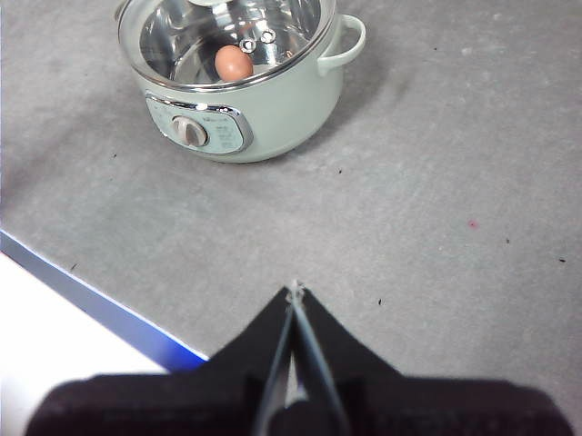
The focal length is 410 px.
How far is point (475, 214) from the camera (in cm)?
44.1
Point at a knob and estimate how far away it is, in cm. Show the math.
Location: (193, 135)
Opposite edges: (173, 121), (206, 143)
Size in pixels = sqrt((206 - 173)^2 + (143 - 121)^2) = 40 px
Actual size ≈ 4.1 cm
Distance = focal length * actual size / size in pixels = 410 * 4.1 / 40 = 42.0 cm
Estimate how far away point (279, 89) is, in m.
0.409
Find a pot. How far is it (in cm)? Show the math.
Location: (251, 118)
Opposite edges: (137, 81), (342, 81)
Size in pixels = 342 - 137 = 205 px
Actual size ≈ 22.5 cm
Distance = focal length * actual size / size in pixels = 410 * 22.5 / 205 = 45.0 cm
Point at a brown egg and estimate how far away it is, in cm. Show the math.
Location: (233, 64)
Opposite edges: (215, 63), (252, 63)
Size in pixels = 252 - 215 = 37 px
Actual size ≈ 4.4 cm
Distance = focal length * actual size / size in pixels = 410 * 4.4 / 37 = 48.8 cm
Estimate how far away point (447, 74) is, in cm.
54.0
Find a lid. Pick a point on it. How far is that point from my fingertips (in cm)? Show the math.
Where the fingertips would meet: at (301, 315), depth ≈ 12.3 cm
Lid: at (170, 38), depth ≈ 49.9 cm
Ahead = object depth - fingertip depth = 49.9 - 12.3 = 37.6 cm
Right of the fingertips ≈ -15.6 cm
Down from the fingertips ≈ -24.6 cm
Straight-line distance = sqrt(ahead^2 + right^2 + down^2) = sqrt(37.6^2 + (-15.6)^2 + (-24.6)^2) = 47.6 cm
